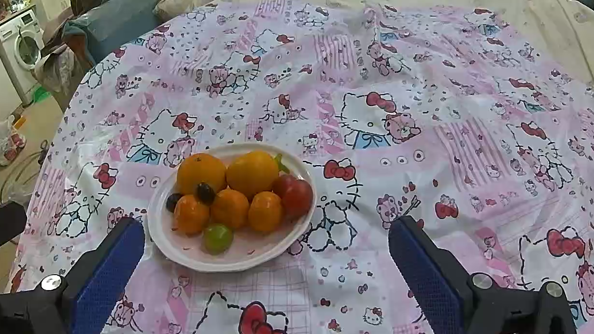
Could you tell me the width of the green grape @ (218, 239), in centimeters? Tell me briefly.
Width-wise, the green grape @ (218, 239) comes in at 3.2 centimeters.

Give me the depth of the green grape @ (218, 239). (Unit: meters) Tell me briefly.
The range from the camera to the green grape @ (218, 239) is 0.294 meters.

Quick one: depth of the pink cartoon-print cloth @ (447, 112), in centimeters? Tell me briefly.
The pink cartoon-print cloth @ (447, 112) is at a depth of 35.8 centimeters.

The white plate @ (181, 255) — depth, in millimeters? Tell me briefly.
Relative to the camera, the white plate @ (181, 255) sits at a depth of 280 millimeters.

